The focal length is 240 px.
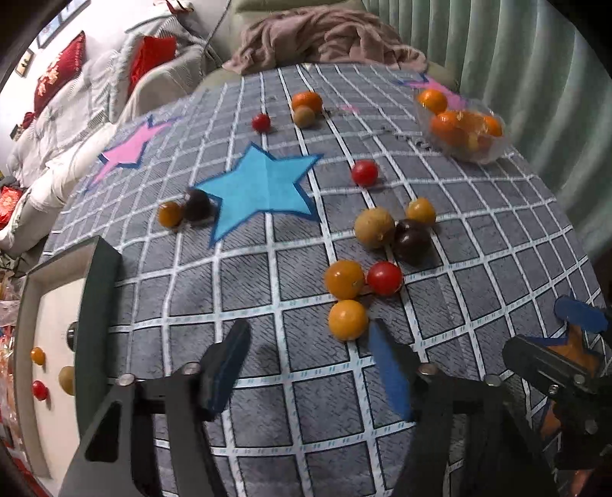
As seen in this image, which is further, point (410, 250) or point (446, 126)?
point (446, 126)

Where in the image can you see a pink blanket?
(324, 34)

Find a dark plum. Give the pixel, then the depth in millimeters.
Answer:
[412, 241], 136 millimeters

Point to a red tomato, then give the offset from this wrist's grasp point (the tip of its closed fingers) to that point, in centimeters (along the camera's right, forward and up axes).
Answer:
(261, 122), offset (-5.4, 10.4, 19.4)

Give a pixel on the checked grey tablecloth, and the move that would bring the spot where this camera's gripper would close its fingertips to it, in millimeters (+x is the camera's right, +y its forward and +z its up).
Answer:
[268, 421], offset (-22, -23, -54)

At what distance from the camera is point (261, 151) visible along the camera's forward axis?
224 millimetres

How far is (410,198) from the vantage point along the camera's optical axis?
176 millimetres

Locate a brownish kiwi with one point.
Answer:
[373, 228]

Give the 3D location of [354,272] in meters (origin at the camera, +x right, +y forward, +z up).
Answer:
(0.025, 0.130, -0.006)

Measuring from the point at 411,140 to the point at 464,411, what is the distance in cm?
25.9

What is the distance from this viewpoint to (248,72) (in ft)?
1.882

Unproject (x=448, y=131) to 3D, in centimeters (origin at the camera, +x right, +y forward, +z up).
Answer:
(14.0, 17.9, 13.0)

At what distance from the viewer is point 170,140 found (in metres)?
0.274

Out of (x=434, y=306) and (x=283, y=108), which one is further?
(x=283, y=108)

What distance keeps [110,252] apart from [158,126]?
30.8 cm

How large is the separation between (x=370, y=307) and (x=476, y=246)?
0.338 ft

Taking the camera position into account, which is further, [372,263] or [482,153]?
[482,153]

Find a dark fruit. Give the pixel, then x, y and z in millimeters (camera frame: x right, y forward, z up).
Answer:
(197, 204), at (-90, 173, 46)

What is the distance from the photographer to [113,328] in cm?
13.8

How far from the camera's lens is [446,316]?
0.420 ft

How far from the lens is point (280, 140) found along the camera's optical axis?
23.2 cm

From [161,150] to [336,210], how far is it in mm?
276

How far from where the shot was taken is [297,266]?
0.154m
